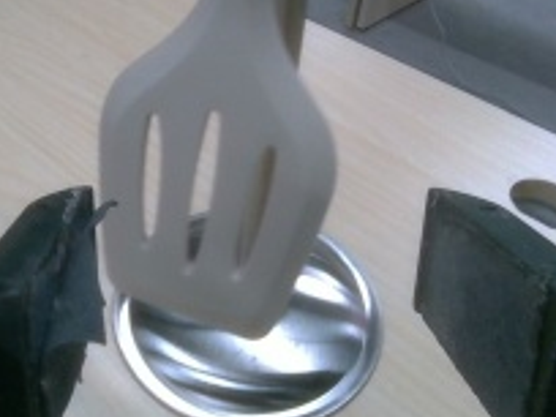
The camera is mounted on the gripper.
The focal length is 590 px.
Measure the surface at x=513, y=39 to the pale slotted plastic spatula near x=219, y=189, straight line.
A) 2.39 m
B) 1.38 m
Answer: A
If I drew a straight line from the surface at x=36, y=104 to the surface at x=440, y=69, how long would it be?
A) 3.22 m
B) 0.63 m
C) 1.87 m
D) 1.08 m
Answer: C
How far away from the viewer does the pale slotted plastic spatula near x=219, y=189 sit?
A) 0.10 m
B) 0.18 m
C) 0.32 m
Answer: B
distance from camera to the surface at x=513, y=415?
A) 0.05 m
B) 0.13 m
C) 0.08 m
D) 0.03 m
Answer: C
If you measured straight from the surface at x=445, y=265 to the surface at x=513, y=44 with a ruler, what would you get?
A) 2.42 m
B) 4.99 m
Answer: A
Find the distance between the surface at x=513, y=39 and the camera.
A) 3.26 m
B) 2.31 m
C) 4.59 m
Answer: B
